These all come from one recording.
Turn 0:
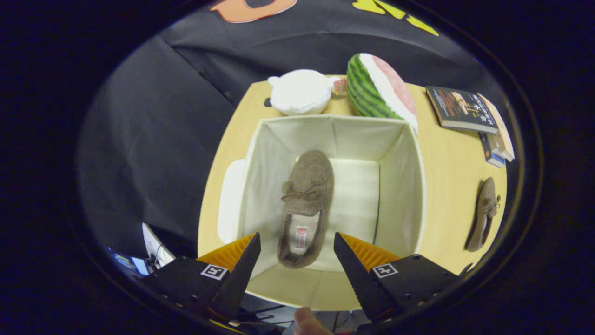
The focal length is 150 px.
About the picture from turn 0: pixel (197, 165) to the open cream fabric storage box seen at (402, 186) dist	35.0 inches
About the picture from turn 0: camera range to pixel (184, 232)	23.5 inches
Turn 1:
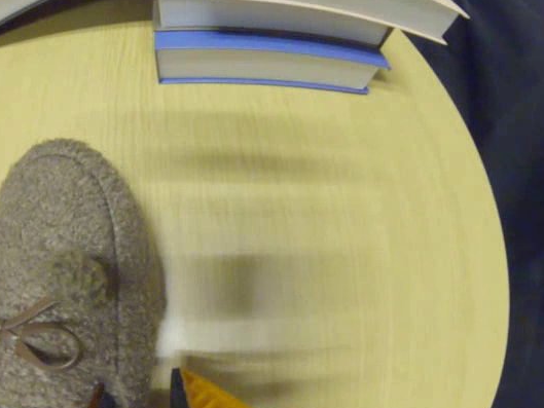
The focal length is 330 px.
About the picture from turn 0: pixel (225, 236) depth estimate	12.9 inches
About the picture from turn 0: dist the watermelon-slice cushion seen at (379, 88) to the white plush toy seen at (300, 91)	6.8 inches
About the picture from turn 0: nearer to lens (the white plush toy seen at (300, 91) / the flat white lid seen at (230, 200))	the white plush toy
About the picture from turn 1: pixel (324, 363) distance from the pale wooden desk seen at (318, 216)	3.7 inches
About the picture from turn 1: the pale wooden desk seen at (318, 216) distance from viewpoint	7.5 inches
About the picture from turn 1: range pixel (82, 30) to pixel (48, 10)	2.8 inches
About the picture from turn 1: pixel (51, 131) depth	6.8 inches
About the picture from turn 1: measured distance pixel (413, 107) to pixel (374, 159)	3.8 inches
